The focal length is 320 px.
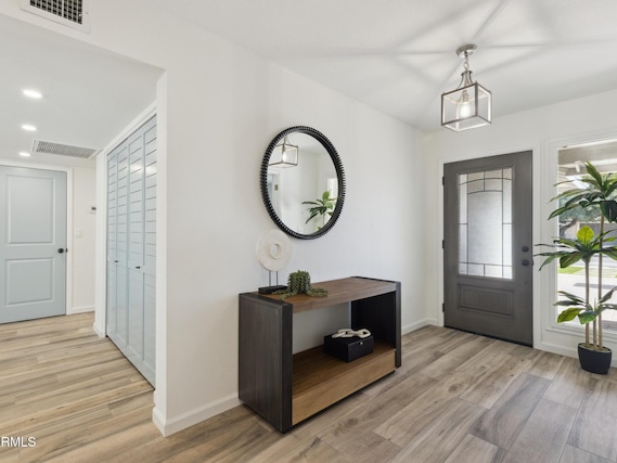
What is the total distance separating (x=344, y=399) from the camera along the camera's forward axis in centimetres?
228

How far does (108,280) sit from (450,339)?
12.6ft

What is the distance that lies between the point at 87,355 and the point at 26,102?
92.4 inches

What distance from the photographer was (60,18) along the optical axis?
1.52 m

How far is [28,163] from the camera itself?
4.38 meters

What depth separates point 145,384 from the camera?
255cm

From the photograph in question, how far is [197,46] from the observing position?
6.60 ft

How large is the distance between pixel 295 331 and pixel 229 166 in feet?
4.58

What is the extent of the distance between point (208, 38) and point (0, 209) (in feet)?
13.7

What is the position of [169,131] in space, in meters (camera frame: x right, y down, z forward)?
(-0.84, -0.60, 1.91)

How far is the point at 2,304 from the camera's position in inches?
166

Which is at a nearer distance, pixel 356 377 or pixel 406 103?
pixel 356 377

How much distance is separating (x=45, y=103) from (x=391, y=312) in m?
3.27

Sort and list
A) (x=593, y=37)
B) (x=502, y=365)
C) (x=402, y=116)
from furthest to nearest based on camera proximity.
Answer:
(x=402, y=116) → (x=502, y=365) → (x=593, y=37)

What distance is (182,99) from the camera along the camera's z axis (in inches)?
77.1

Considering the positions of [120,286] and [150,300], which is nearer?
[150,300]

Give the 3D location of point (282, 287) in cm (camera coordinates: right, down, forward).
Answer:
(-19, 41, 233)

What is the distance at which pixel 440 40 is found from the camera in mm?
2134

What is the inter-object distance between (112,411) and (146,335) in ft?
1.79

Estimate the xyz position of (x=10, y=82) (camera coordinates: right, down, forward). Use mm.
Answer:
(-2024, -1008, 2132)

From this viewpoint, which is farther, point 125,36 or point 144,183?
point 144,183

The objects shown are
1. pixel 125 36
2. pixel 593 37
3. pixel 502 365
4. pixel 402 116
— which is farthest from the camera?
pixel 402 116

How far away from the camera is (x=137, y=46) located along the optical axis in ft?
5.80
